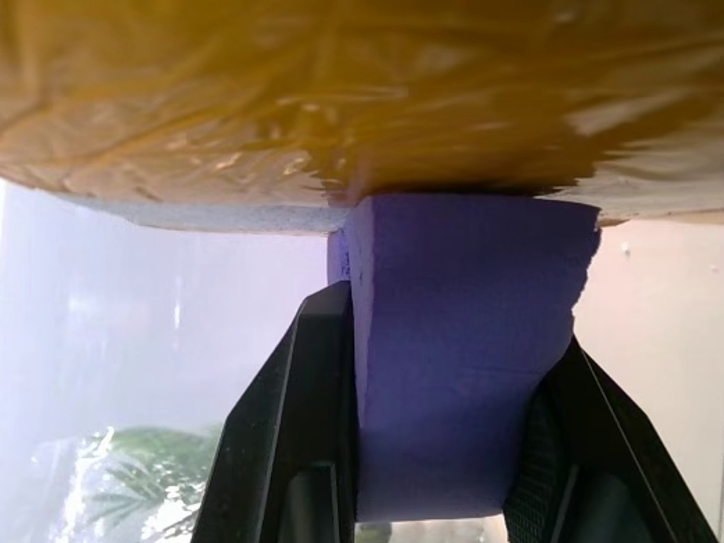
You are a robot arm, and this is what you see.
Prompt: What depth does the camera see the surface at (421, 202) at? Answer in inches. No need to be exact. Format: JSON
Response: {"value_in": 2}

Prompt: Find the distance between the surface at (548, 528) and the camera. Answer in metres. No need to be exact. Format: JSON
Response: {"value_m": 0.06}

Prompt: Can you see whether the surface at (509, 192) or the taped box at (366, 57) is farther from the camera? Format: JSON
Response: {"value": "surface at (509, 192)"}

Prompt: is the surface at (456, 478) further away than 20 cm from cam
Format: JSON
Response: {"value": false}

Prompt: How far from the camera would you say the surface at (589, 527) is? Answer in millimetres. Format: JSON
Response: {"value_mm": 63}

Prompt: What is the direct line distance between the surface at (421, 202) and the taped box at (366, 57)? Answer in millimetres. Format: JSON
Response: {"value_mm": 23}

